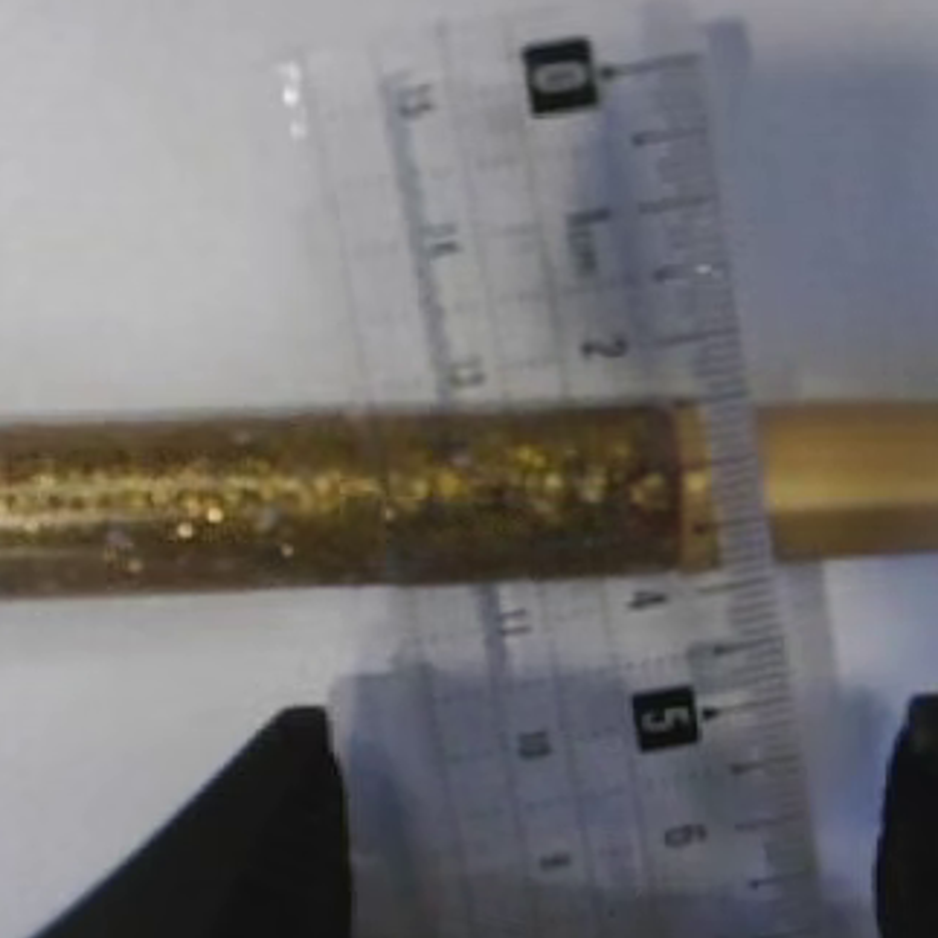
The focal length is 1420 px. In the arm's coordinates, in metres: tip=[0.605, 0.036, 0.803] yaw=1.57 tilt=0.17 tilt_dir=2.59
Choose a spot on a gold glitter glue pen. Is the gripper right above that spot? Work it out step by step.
Gold glitter glue pen: pixel (216, 506)
Going straight down, the gripper lands at: (601, 700)
Offset right in the picture ≈ -0.031 m
Offset up in the picture ≈ 0.021 m
Picture right, in the arm's axes = (cos(yaw), sin(yaw)) = (cos(1.57), sin(1.57)) = (0.001, 1.000)
Picture up, in the arm's axes = (-sin(yaw), cos(yaw)) = (-1.000, 0.001)
Move = offset right × picture right + offset up × picture up = -0.031 × (0.001, 1.000) + 0.021 × (-1.000, 0.001) = (-0.021, -0.031) m
New position = tip + move = (0.605, 0.036) + (-0.021, -0.031) = (0.584, 0.005) m
Distance to move = √((-0.021)² + (-0.031)²) = 0.037 m
Lined up (within 0.02 m)? 0.037 ≥ 0.02, so no
